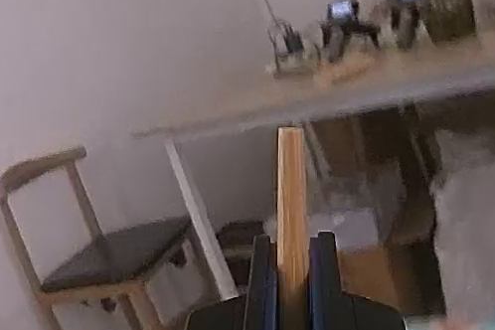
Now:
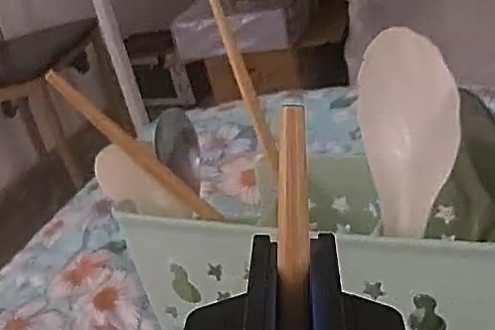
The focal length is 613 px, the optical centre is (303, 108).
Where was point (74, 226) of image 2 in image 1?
out of view
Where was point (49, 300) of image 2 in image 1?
out of view
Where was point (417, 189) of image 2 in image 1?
out of view
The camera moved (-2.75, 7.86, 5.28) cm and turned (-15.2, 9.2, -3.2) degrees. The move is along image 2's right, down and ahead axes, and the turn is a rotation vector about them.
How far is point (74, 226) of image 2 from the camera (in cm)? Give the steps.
Same point in image 1: out of view, so can't triangulate
Depth by eye ≈ 51.0 cm
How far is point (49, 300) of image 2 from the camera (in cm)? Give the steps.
Same point in image 1: out of view, so can't triangulate
Depth by eye ≈ 40.3 cm
